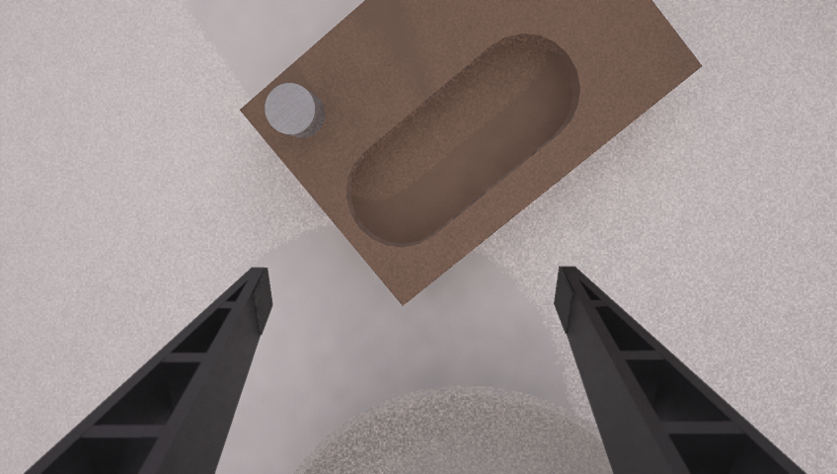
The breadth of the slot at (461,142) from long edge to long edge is 4.0 centimetres.
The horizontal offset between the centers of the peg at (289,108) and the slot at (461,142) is 6.0 centimetres.
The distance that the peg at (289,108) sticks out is 1.7 centimetres.
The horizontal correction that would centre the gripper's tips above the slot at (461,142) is 4.7 centimetres.
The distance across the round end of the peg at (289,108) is 1.7 centimetres.
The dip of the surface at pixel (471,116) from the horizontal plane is 0°.
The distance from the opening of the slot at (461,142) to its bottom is 1.2 centimetres.
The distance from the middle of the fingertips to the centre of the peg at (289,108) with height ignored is 6.9 centimetres.
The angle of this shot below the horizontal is 84°.
